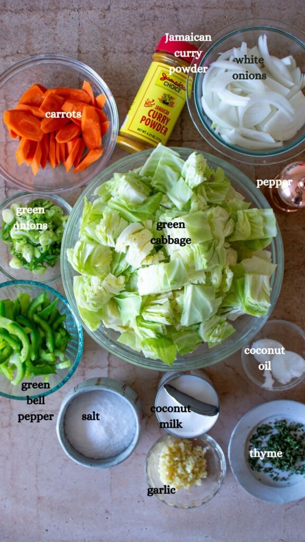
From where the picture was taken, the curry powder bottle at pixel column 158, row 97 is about 72.1 cm away.
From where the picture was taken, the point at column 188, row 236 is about 58.1 cm away.
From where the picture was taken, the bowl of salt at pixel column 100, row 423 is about 76.0 cm away.
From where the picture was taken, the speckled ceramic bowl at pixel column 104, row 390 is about 75.8 cm away.
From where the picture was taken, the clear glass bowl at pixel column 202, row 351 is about 70.6 cm away.
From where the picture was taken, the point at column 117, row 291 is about 61.9 cm away.
